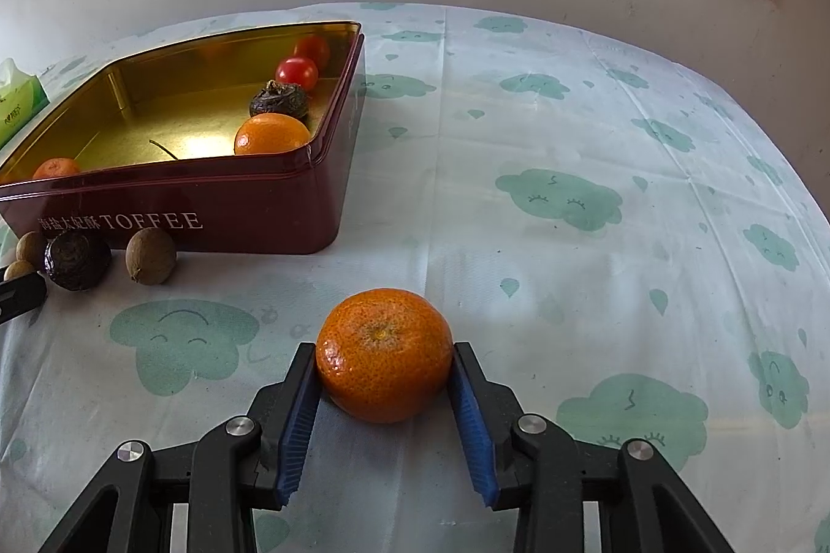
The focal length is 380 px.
**If the image were mirrored left-to-right, which side would the orange at (382, 344) be on relative to the dark wrinkled fruit at (76, 258), left or right?
1) left 2) right**
1) left

**What sign is the dark wrinkled fruit at (76, 258)'s horizontal offset from centre if leftward counts as positive, positive or negative?
1) negative 2) positive**
2) positive

**Would a line sliding down from the top of the photo reach the dark wrinkled fruit at (76, 258) before the orange at (382, 344)?
1) no 2) yes**
2) yes

**If the only one of the red tomato at (297, 70) and the orange at (382, 344) left unmoved is the one nearest the lens, is the red tomato at (297, 70) left unmoved?
1) yes 2) no**
2) no

**If the gripper always grabs whichever remaining object is closest to the camera, would it grab the dark wrinkled fruit at (76, 258) later than the red tomato at (297, 70)?
1) no 2) yes**
1) no

